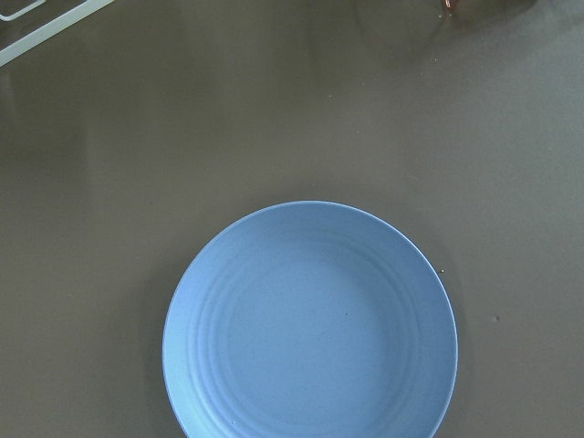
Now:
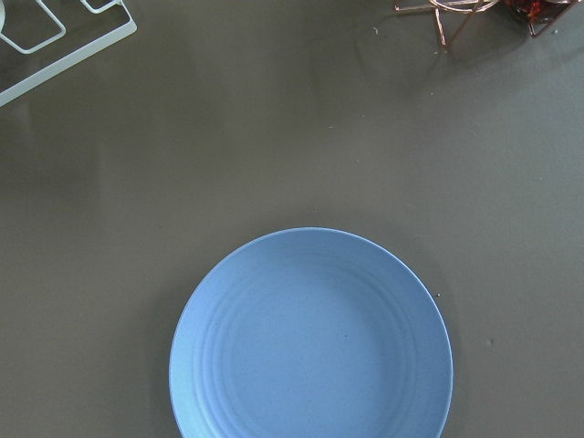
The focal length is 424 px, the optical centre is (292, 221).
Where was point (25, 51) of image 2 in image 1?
[5, 18]
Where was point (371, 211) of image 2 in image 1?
[372, 184]
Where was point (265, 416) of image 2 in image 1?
[264, 397]
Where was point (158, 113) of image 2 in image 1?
[146, 83]
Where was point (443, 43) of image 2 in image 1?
[448, 5]
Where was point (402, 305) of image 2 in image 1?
[405, 281]
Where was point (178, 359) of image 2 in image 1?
[171, 339]
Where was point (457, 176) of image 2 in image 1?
[462, 146]
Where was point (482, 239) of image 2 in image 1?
[488, 212]
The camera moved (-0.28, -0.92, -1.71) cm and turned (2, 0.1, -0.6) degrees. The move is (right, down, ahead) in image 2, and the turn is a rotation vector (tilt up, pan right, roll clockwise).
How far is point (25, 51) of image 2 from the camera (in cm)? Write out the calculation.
Same point in image 1: (5, 18)
Lens distortion: small
With the camera's turn undone = (5, 18) rotated by (-2, -0.1, 0.6) degrees = (11, 33)
Shift in y = 33 - 51 = -18 px
Pixels from centre = 33 - 221 = -188 px
Depth = (focal length * move down - pixels from centre * move ahead) / shift = (424 * (-0.92) - (-188) * (-1.71)) / (-18) = (-390.08 - 321.48) / (-18) = -711.56 / (-18) = 39.5 cm
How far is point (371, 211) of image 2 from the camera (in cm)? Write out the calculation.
Same point in image 1: (372, 184)
Lens distortion: small
With the camera's turn undone = (372, 184) rotated by (-2, -0.1, 0.6) degrees = (371, 200)
Shift in y = 200 - 211 = -11 px
Pixels from centre = 200 - 221 = -21 px
Depth = (focal length * move down - pixels from centre * move ahead) / shift = (424 * (-0.92) - (-21) * (-1.71)) / (-11) = (-390.08 - 35.91) / (-11) = -425.99 / (-11) = 38.7 cm
